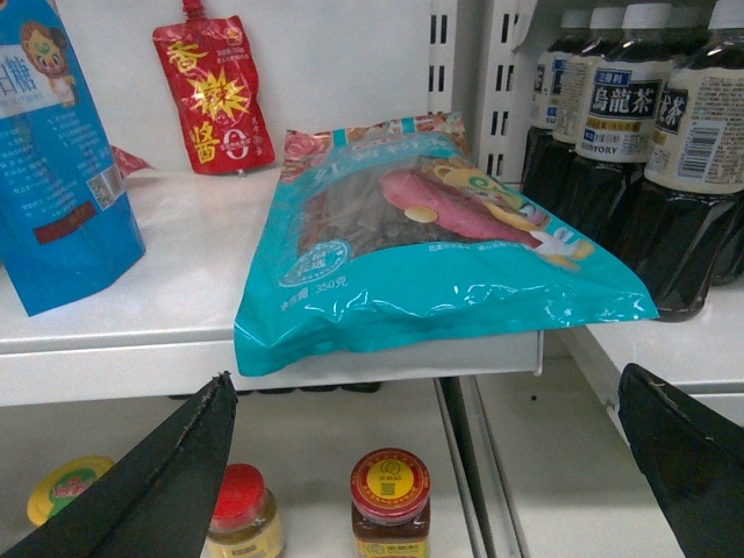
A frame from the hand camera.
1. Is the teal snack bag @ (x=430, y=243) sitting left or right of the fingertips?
right
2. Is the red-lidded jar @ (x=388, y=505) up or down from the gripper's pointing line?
down
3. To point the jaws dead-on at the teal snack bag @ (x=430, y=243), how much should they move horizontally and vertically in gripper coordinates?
right 0.018 m, then down 0.034 m
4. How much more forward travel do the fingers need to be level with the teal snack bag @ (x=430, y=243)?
roughly 0.154 m
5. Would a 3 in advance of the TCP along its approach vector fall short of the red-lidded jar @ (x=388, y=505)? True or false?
true
